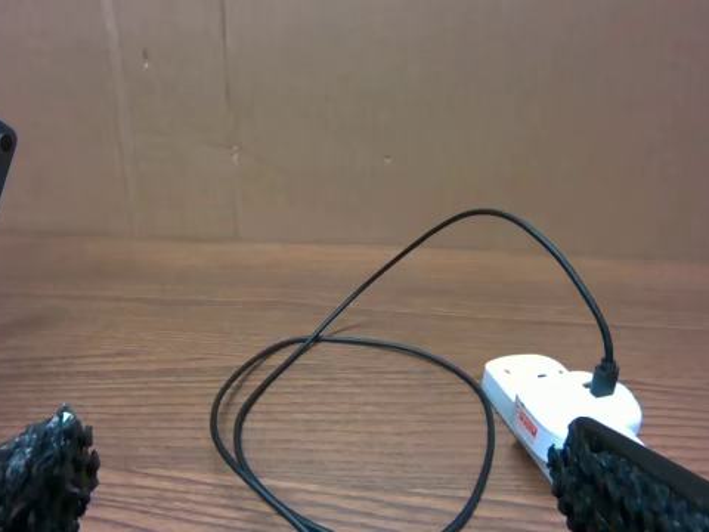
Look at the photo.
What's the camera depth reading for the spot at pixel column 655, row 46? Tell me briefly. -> Roughly 0.522 m.
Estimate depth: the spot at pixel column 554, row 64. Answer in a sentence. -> The camera is 0.534 m from the spot at pixel column 554, row 64.
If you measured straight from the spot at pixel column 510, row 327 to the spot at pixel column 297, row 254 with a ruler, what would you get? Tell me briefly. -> Approximately 0.270 m.
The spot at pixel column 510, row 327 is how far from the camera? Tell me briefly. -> Somewhere near 0.464 m.
